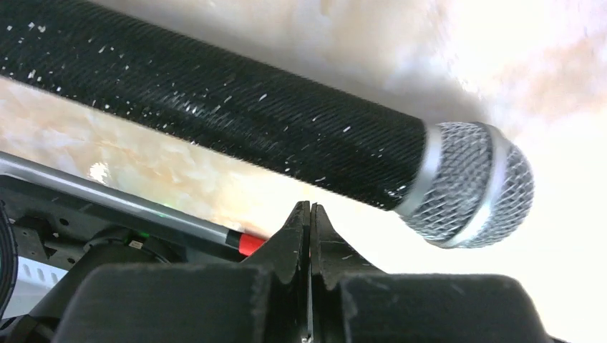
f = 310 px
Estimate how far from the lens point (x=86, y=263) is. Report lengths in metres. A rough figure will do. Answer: Maybe 0.17 m.
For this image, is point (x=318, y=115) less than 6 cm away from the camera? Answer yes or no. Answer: no
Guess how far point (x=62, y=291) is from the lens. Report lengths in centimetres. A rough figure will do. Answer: About 15 cm from the camera.
